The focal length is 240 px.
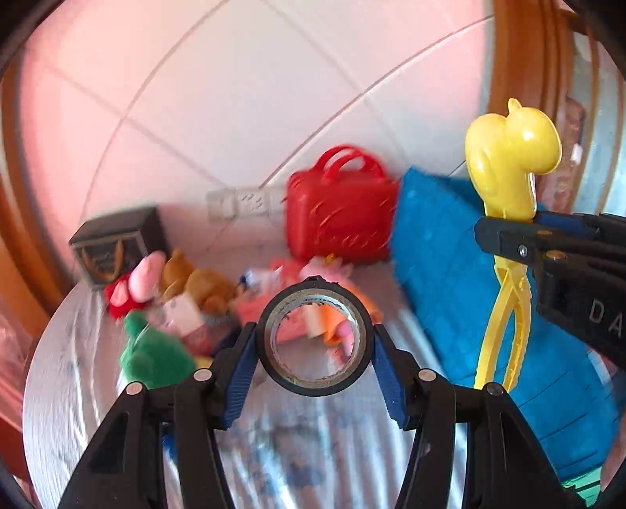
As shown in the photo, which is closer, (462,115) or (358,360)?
(358,360)

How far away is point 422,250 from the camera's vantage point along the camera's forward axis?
427 mm

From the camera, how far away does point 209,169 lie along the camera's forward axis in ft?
1.815

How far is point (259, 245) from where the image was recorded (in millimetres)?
700

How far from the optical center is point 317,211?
0.512 m

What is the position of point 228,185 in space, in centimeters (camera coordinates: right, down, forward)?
(-21.9, -18.1, 58.9)

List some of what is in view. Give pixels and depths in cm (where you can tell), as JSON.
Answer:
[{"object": "pale striped cloth", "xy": [68, 374]}, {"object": "blue fabric bin", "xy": [440, 275], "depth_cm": 37.7}, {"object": "wall socket", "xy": [242, 202], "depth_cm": 62.6}]

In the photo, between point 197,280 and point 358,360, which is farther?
point 197,280

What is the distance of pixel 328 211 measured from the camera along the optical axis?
51.4 centimetres

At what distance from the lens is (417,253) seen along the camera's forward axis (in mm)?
447

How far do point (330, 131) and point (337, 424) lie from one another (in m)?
0.622

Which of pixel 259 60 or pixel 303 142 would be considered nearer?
pixel 259 60

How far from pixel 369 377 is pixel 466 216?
0.322 m

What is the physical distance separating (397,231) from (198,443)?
0.524 m

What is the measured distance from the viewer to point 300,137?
0.545m

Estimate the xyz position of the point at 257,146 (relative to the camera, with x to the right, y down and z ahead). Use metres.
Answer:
(-0.136, -0.265, 0.542)

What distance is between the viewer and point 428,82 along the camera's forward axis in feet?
1.540

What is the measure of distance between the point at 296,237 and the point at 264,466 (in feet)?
1.563
